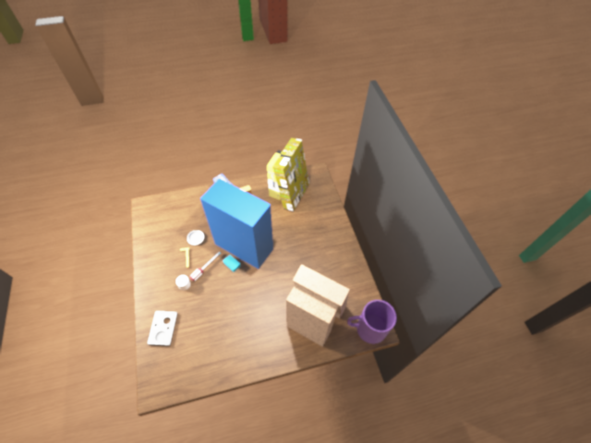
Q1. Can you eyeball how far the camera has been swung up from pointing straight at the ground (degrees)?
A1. around 34 deg

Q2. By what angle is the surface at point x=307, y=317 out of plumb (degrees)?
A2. around 1 deg

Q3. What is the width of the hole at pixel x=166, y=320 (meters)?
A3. around 0.023 m

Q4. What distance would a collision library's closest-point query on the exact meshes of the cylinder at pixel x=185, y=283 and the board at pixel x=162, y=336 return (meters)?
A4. around 0.074 m

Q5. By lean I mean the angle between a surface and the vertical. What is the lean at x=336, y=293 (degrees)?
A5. around 77 deg

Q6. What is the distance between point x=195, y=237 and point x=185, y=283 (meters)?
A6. around 0.187 m

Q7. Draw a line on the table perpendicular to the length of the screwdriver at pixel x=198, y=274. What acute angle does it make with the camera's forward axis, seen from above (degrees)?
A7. around 51 deg

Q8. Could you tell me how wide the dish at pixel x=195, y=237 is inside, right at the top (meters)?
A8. around 0.052 m

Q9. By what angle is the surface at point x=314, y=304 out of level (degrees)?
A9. around 0 deg

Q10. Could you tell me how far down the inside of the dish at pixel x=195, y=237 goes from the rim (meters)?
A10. around 0.007 m

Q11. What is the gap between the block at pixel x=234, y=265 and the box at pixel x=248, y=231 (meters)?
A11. around 0.013 m

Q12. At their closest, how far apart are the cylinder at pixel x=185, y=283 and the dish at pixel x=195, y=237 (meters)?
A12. around 0.125 m

